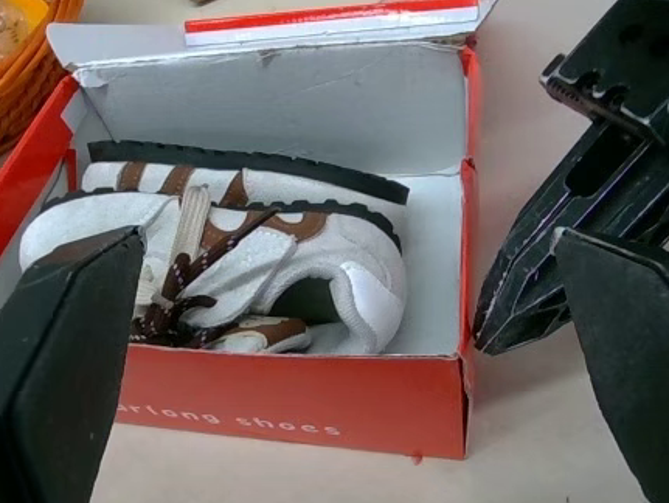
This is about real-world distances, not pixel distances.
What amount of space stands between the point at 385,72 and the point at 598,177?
118 millimetres

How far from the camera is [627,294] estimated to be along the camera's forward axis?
0.280 ft

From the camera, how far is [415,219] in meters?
0.287

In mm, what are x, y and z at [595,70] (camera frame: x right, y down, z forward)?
(66, -46, 157)

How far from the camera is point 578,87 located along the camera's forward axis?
161mm

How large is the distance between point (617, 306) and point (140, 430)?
21.8 cm

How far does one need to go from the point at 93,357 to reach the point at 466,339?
13.1 cm

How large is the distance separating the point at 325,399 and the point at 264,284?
0.145 ft

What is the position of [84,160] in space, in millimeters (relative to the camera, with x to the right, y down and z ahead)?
(-123, -45, 293)

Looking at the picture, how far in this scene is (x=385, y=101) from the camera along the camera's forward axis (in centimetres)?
27.0

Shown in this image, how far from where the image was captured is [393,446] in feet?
0.742

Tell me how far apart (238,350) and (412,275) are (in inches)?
3.71

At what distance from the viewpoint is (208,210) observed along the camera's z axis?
0.760 feet

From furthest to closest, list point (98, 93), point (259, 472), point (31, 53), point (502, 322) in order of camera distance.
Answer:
point (31, 53)
point (98, 93)
point (259, 472)
point (502, 322)

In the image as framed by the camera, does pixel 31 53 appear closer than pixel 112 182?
No

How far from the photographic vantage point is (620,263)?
87mm

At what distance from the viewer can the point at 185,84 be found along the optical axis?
0.282 metres

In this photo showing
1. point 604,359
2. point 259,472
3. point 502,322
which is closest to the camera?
point 604,359

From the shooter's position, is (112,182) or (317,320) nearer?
(317,320)

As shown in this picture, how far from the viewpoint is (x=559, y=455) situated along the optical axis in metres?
0.221

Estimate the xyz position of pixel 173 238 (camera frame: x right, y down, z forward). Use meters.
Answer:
(-0.061, -0.005, 0.229)

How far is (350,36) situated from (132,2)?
0.318 meters

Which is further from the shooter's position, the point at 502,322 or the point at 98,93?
the point at 98,93
